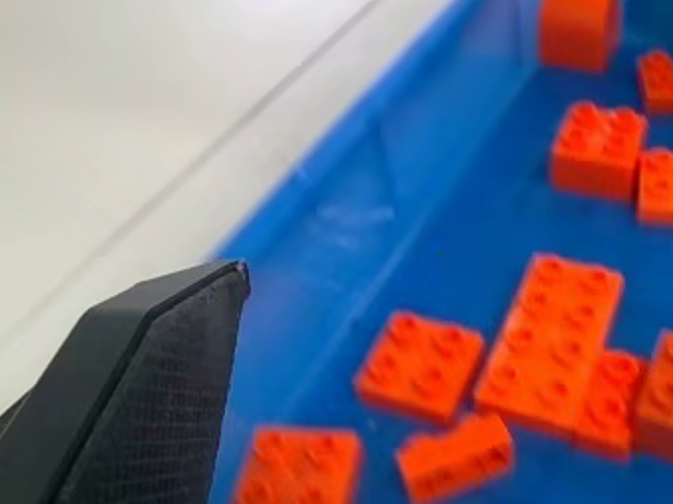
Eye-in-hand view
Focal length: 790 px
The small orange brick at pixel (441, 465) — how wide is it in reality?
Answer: It measures about 1.7cm.
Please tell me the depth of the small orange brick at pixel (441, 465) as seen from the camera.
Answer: Depth: 20.4cm.
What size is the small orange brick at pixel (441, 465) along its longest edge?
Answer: It's about 3.0cm long.
